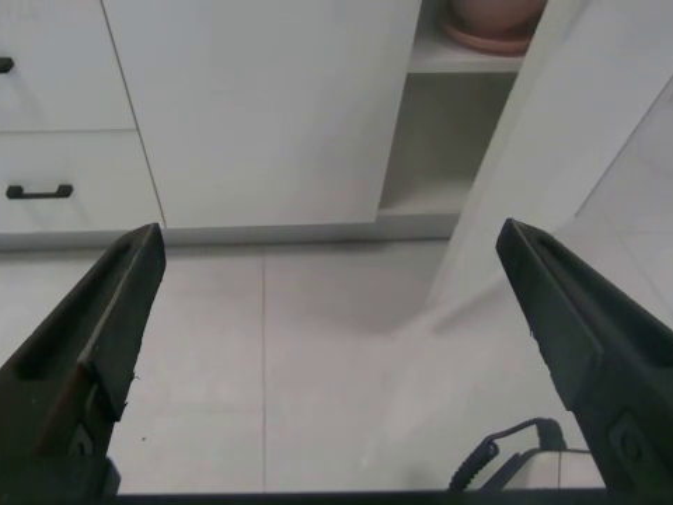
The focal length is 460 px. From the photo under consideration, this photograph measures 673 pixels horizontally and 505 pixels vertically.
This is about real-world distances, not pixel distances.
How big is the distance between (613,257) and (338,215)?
66.9cm

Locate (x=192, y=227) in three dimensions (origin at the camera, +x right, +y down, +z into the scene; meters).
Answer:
(-0.268, -0.045, 0.828)

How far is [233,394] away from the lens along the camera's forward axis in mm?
752

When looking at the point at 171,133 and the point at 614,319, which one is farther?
the point at 171,133

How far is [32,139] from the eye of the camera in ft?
2.130

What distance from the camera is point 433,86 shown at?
1179mm

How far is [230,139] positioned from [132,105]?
0.149m

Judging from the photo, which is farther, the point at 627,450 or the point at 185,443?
the point at 185,443

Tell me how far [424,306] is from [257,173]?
0.416 metres

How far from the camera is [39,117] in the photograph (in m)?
0.625

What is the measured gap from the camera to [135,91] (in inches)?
24.47

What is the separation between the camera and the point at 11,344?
0.756 m

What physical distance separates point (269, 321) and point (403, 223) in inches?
13.57

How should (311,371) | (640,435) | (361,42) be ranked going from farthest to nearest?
(311,371), (361,42), (640,435)

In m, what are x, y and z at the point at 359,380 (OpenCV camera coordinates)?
(0.037, 0.223, 0.796)

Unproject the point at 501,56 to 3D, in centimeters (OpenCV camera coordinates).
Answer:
(23.9, -28.6, 69.3)

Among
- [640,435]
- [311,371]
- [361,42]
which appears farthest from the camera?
[311,371]

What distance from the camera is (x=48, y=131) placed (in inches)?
25.32

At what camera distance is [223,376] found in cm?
77.0

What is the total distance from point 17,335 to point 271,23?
26.91 inches

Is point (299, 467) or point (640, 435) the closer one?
point (640, 435)

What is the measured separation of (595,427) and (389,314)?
807mm

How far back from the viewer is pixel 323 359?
813 millimetres
